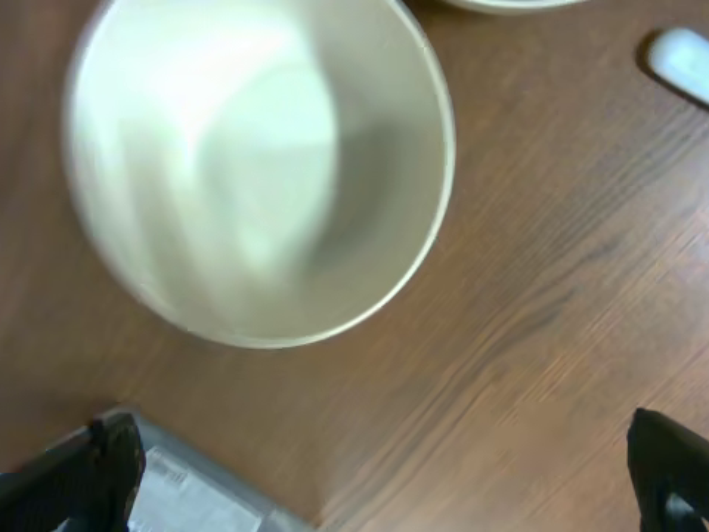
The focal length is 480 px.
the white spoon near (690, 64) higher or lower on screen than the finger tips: Higher
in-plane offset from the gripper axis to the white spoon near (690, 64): Right by 14.8 cm, then up by 6.4 cm
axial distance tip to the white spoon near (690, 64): 17.1 cm
